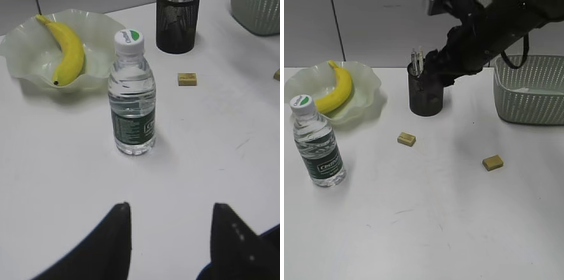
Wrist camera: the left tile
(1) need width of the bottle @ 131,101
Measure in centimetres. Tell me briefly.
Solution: roughly 5.7 cm
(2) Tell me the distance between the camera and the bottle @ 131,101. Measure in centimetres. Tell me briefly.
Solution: 36.7 cm, roughly.
